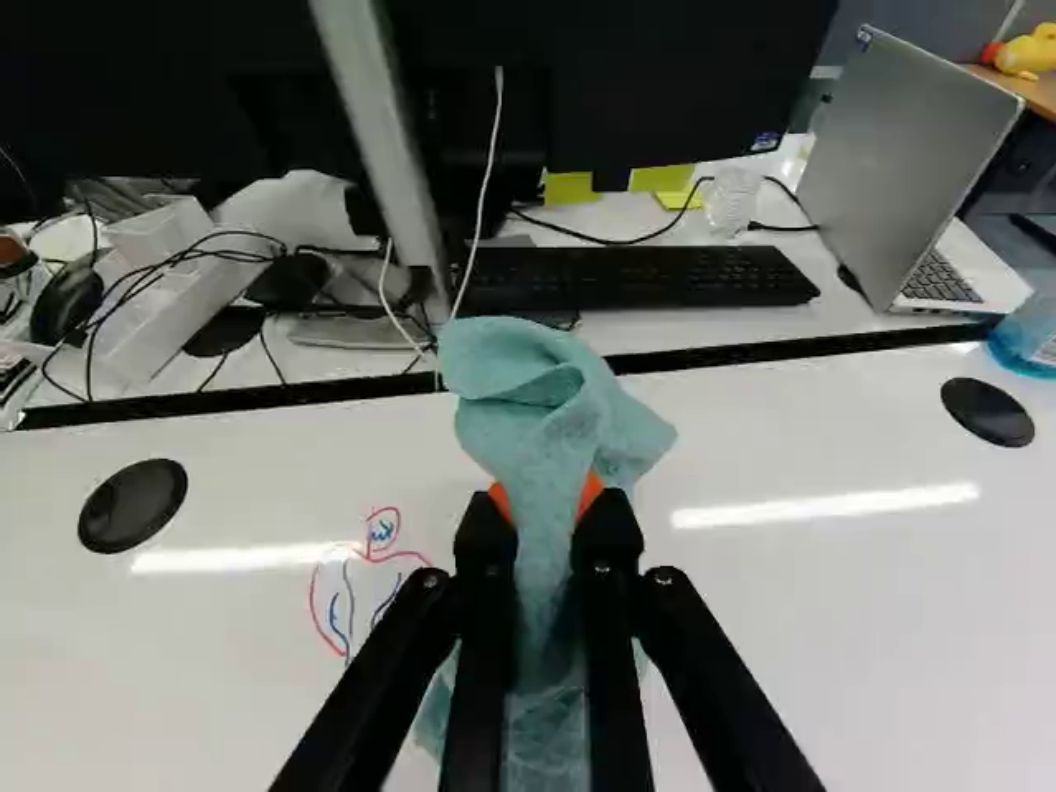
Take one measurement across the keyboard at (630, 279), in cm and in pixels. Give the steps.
True size ≈ 41.3 cm
Edge pixels: (470, 281), (805, 277)
Apparent size = √((805 - 470)² + (281 - 277)²) = 335 px
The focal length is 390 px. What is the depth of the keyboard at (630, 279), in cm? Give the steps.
Depth = focal length × true size / apparent size = 390 × 41.3 / 335 = 48.1 cm
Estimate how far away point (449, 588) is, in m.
0.125
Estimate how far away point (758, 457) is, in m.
0.366
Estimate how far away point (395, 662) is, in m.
0.099
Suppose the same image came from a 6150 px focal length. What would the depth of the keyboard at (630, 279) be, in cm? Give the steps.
Depth = focal length × true size / apparent size = 6150 × 41.3 / 335 = 758.2 cm
